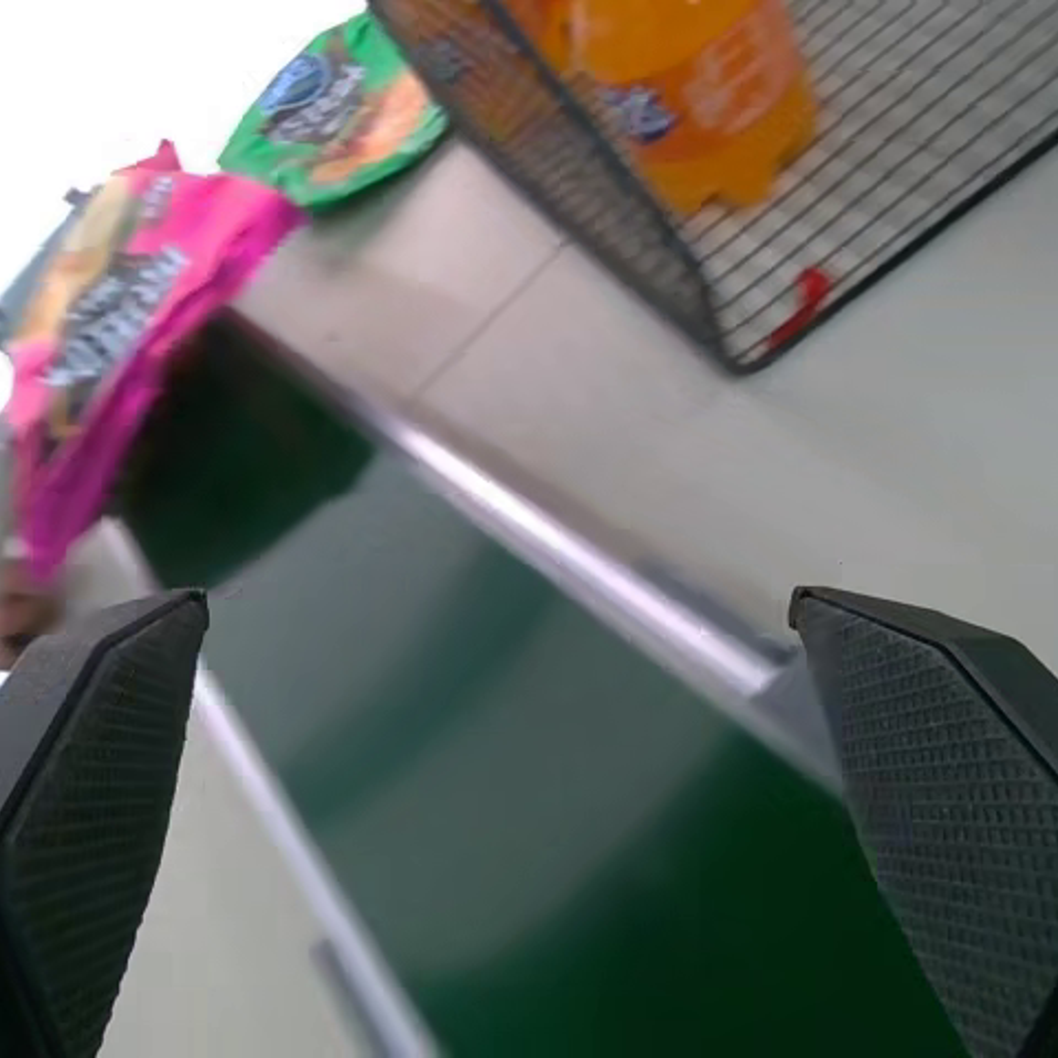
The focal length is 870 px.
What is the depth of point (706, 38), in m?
0.255
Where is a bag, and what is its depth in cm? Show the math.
Location: (166, 241)
Endpoints: (13, 473), (216, 175)
Span in the image = √((216 - 13)² + (473 - 175)²) = 361 px
Real span ≈ 14.2 cm
Depth = focal length · real span / span in the image = 870 · 14.2 / 361 = 34.2 cm
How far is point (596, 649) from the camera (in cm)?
17.1
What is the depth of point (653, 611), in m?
0.168
